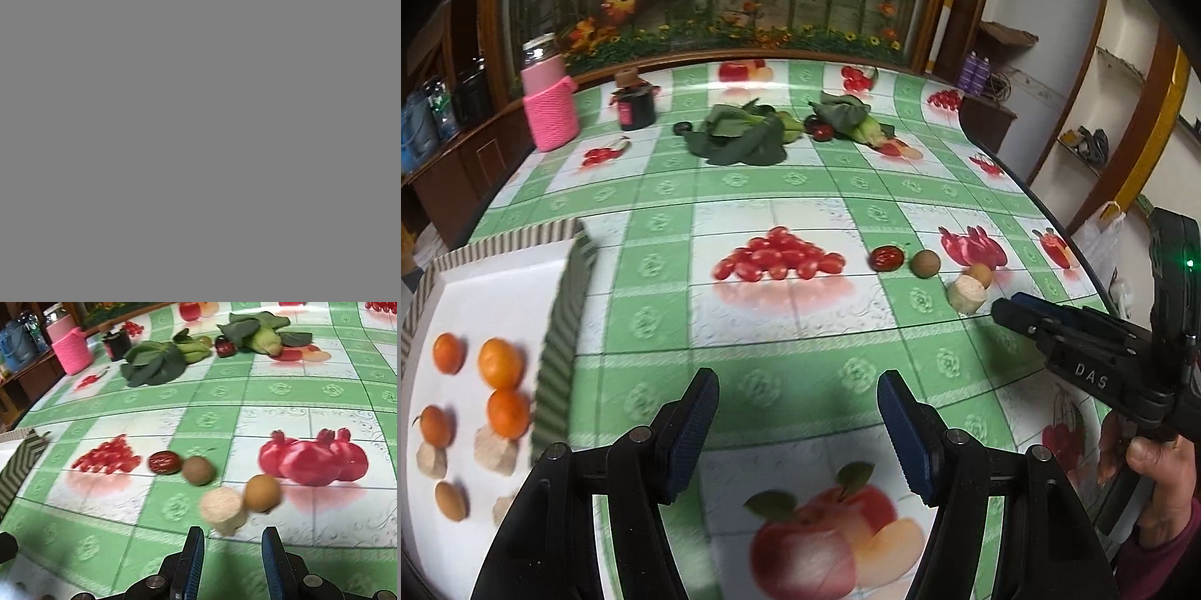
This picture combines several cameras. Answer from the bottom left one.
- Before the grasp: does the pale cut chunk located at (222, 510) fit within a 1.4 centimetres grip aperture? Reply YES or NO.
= NO
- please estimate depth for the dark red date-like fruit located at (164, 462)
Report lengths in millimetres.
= 192
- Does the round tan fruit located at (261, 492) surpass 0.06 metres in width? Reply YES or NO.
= NO
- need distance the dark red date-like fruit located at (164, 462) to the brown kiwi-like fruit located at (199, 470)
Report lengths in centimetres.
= 3.4
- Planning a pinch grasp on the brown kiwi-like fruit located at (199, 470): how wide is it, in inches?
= 1.0
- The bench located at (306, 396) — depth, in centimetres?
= 23.9
